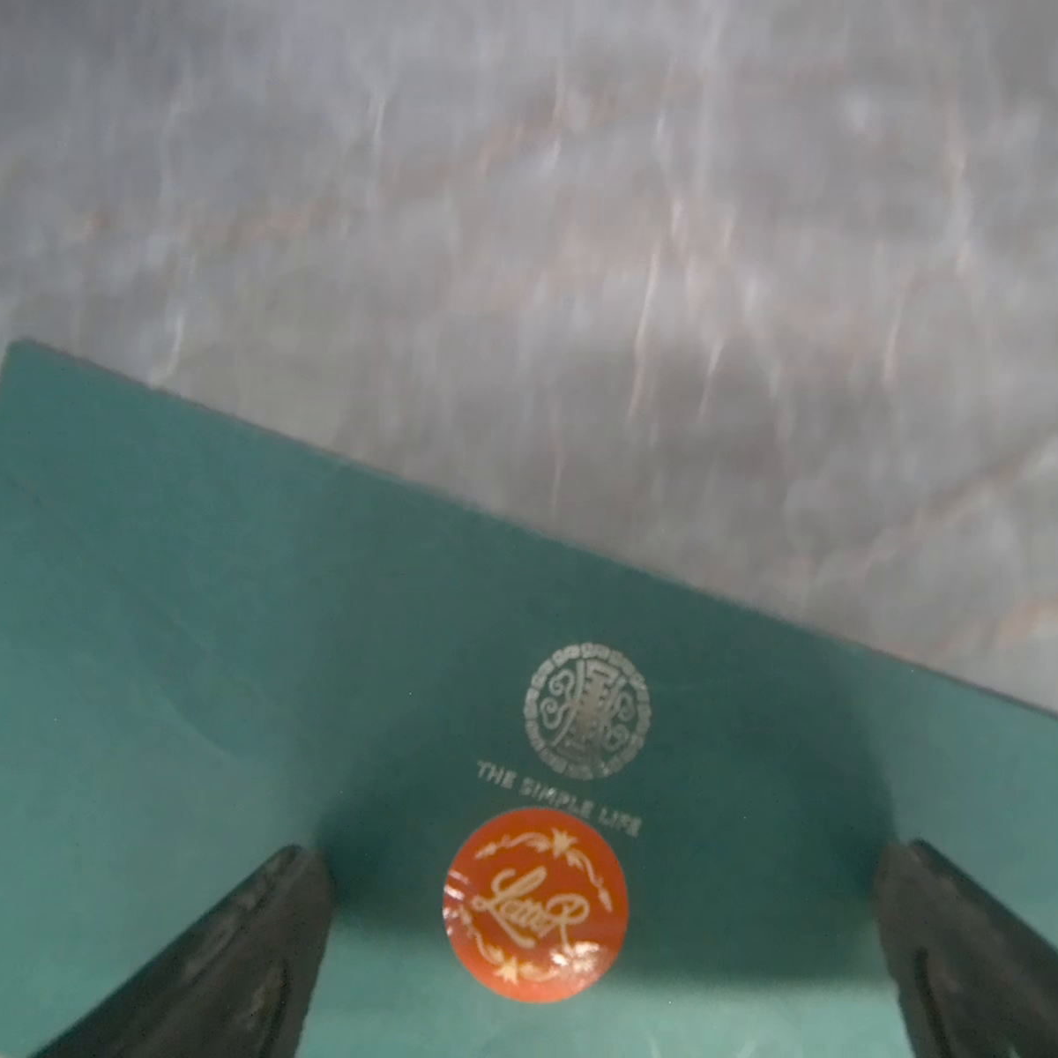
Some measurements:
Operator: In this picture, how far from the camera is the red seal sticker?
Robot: 3.6in
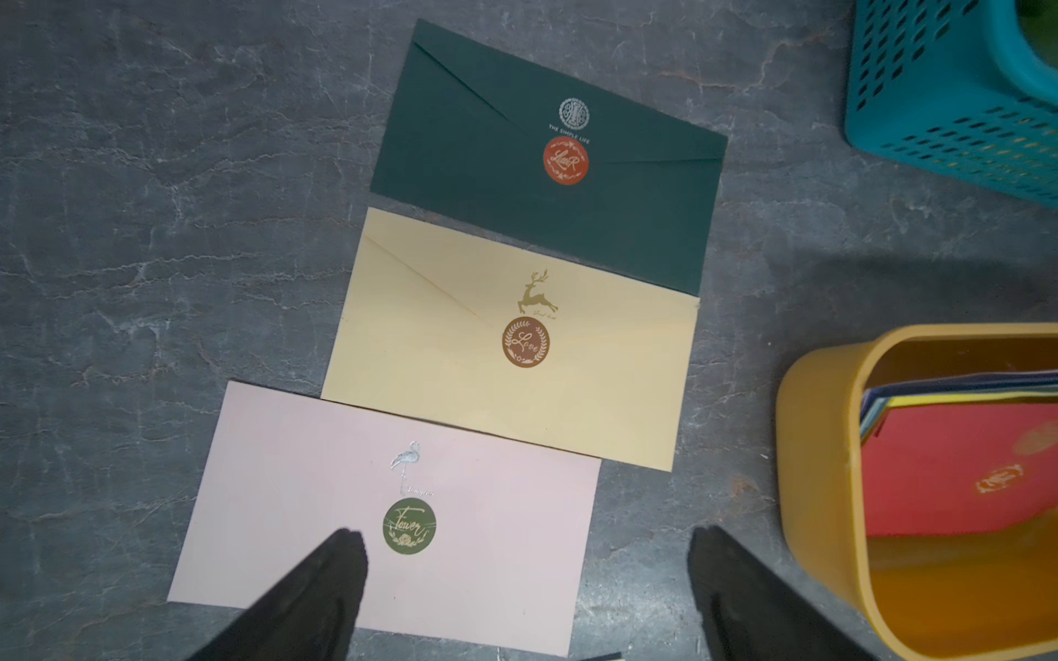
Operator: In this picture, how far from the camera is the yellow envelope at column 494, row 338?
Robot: 9.0in
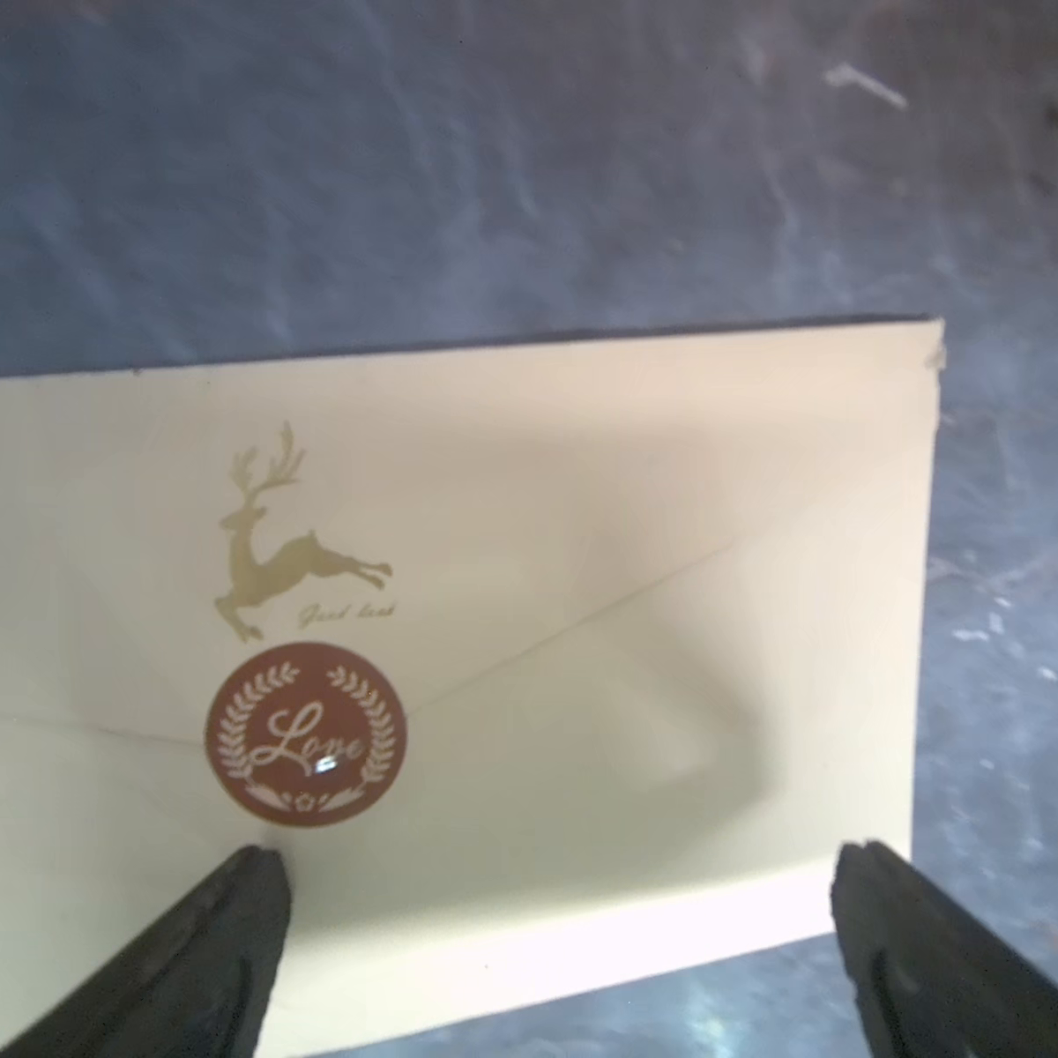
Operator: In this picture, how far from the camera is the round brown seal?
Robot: 3.7in
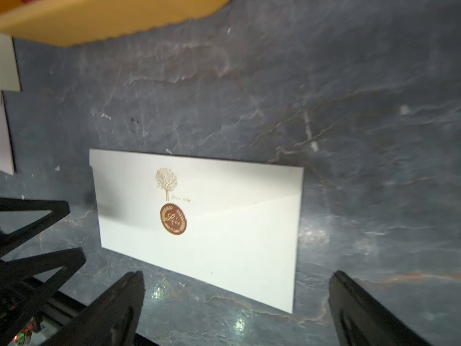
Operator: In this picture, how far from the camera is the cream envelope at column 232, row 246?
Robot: 6.6in
